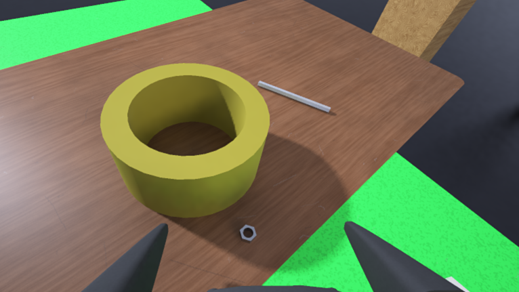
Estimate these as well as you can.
Is my end effector aligned on the point at x=181, y=121 inside 3 centimeters?
no
Work out whether, in its camera frame, the gripper shifts up or down to point straight at the driver bit @ x=294, y=97.
up
How should the TCP move, along its own three axes, to reach the roll of tape @ x=183, y=103? Use centimetres.
5.3 centimeters to the left, 4.7 centimeters up, 9.8 centimeters forward
How far does the hand have to reach forward to get level with the nut @ x=250, y=230? Use centimetres.
approximately 2.5 centimeters
Give the lateral move that would center the gripper on the driver bit @ x=294, y=97. Use centimetres.
4.8 centimeters to the right
I want to touch the point at x=184, y=6. How should I move, in my own frame? Use centimetres.
8.3 centimeters to the left, 14.7 centimeters up, 30.8 centimeters forward
Must the jaws be moved left so they line up with the point at x=309, y=33?
no
Is the point at x=309, y=33 beyond where the jaws end up after a 60 centimeters advance along their pointing direction?
no
